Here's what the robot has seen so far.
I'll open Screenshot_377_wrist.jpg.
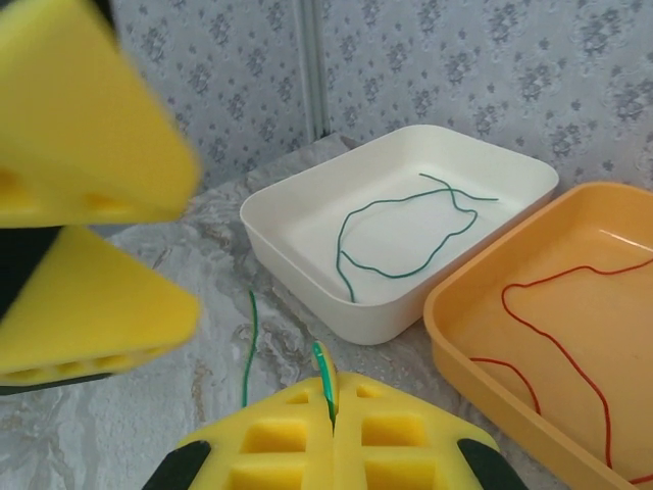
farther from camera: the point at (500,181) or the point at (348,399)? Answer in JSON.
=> {"estimate": "point at (500,181)"}
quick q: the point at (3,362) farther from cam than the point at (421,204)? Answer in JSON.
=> {"estimate": false}
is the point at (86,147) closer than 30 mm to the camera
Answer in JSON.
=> {"estimate": false}
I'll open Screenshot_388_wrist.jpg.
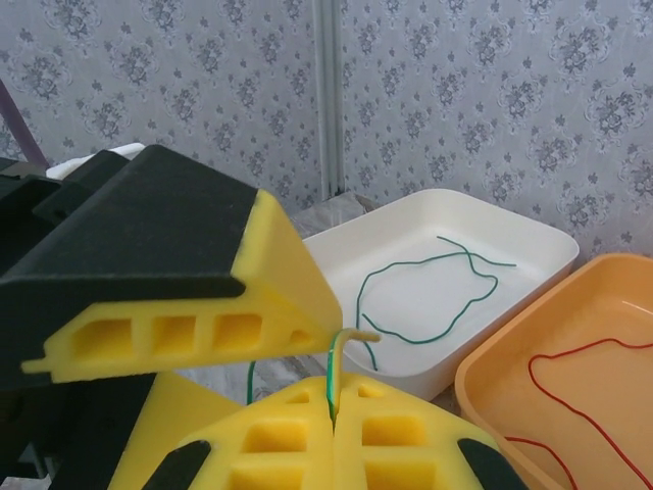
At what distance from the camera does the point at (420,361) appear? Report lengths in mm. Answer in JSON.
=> {"estimate_mm": 444}
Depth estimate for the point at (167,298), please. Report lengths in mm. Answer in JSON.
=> {"estimate_mm": 69}
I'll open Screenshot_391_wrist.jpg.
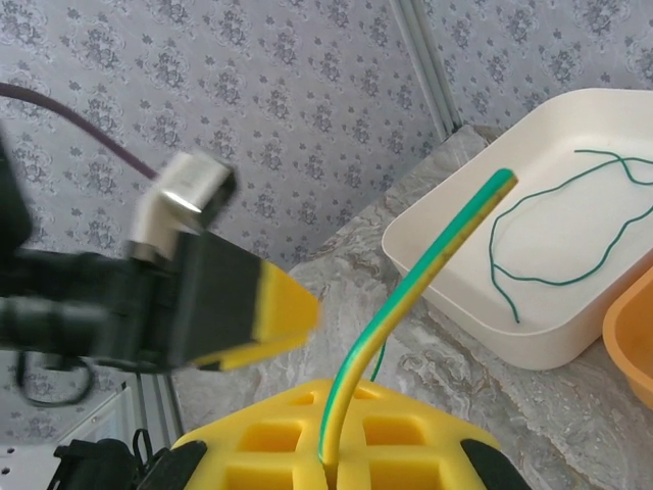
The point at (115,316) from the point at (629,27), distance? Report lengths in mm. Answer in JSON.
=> {"estimate_mm": 612}
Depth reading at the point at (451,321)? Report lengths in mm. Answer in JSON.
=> {"estimate_mm": 461}
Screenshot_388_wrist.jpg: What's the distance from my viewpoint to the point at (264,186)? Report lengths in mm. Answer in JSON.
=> {"estimate_mm": 788}
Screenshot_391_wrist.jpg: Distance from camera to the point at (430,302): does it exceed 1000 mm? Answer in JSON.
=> {"estimate": false}
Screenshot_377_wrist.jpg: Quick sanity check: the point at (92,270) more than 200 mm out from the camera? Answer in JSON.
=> {"estimate": false}
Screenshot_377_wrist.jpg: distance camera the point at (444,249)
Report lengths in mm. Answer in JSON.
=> {"estimate_mm": 511}
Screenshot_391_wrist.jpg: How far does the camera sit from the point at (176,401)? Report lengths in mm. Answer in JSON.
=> {"estimate_mm": 590}
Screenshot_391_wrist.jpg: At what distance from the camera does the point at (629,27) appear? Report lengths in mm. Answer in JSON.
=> {"estimate_mm": 469}
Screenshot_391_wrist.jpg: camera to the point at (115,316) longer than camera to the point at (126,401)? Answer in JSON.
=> {"estimate": false}
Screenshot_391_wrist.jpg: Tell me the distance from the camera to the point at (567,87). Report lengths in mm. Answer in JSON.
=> {"estimate_mm": 578}
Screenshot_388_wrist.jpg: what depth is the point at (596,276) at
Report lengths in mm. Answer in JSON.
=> {"estimate_mm": 490}
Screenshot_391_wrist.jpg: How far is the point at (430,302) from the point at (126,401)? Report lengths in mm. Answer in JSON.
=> {"estimate_mm": 517}
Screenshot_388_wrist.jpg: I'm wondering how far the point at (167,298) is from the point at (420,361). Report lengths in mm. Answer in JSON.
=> {"estimate_mm": 416}
